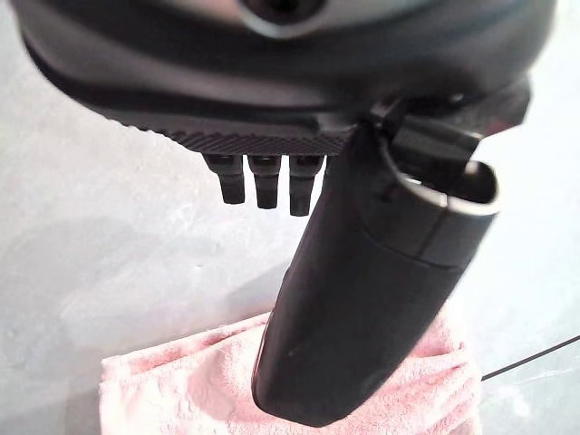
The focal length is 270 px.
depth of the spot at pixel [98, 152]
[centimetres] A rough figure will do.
Around 27cm.
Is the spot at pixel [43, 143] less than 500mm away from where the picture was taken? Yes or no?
Yes.
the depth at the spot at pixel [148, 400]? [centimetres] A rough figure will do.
Depth: 23cm.
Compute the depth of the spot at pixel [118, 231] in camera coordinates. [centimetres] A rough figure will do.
About 28cm from the camera.
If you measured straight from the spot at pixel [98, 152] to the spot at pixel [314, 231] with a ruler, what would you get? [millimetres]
Estimated: 296mm.
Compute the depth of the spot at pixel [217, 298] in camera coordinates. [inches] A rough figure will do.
Close to 12in.
